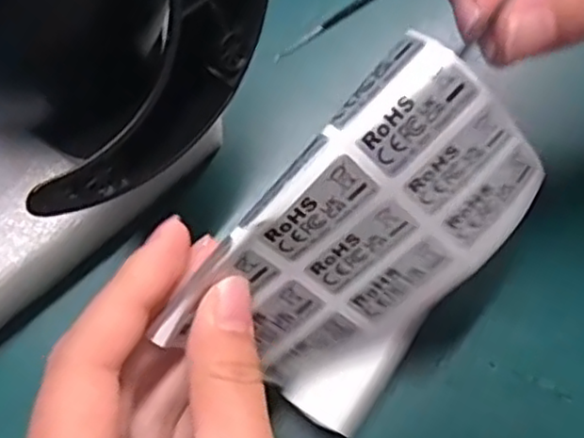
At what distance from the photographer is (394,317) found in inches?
8.62

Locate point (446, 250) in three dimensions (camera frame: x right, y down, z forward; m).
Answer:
(0.044, 0.009, 0.199)

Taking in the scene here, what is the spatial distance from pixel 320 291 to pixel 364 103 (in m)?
0.055

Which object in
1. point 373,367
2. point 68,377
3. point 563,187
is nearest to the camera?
point 68,377

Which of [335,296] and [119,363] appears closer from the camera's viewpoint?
[119,363]

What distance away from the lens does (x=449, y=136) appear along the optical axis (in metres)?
0.178

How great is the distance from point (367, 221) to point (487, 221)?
37 millimetres

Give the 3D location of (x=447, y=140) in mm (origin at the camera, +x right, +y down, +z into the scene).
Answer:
(40, -20, 179)

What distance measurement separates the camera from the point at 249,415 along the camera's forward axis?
0.561ft

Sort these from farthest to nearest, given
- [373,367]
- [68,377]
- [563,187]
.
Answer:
[563,187]
[373,367]
[68,377]

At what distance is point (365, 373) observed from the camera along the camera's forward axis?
0.223 m

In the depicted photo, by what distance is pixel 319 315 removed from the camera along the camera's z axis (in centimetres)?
20.2

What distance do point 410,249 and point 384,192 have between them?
23 millimetres

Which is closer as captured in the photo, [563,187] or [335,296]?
[335,296]

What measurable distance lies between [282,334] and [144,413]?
0.143 feet

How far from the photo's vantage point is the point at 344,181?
0.177 metres

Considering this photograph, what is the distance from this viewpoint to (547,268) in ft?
0.918

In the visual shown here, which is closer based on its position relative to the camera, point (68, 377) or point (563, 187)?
point (68, 377)

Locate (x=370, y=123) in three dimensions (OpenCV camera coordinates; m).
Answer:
(0.020, -0.024, 0.175)

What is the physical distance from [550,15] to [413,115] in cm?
3.9

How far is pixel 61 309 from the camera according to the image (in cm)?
26.7

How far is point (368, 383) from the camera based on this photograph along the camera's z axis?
0.732 feet
